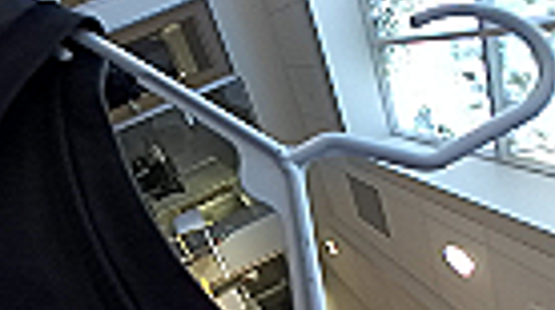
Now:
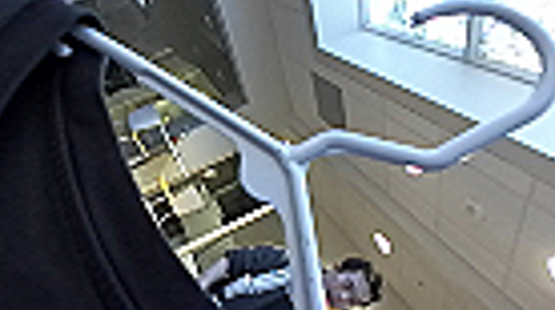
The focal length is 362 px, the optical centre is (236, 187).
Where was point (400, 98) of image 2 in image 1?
[439, 199]
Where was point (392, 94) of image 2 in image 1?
[429, 194]
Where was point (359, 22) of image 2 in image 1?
[388, 127]
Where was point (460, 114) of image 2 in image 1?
[500, 212]
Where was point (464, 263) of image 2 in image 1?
out of view
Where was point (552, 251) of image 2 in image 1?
out of view
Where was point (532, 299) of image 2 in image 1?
out of view
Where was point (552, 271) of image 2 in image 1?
out of view
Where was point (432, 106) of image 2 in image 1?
[470, 205]
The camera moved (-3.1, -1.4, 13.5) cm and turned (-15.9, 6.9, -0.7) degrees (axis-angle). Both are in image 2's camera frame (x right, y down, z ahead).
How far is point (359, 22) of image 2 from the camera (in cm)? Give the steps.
In image 1: (388, 127)
Lens distortion: small
Without the rotation = (388, 127) rotated by (15.9, -6.9, 0.7) degrees = (351, 23)
Disparity in x = 351 - 359 = -8 px, too small to triangulate
Depth by eye: about 357.7 cm
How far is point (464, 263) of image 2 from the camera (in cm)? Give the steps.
In image 1: out of view, so can't triangulate
Depth by eye: about 272.3 cm
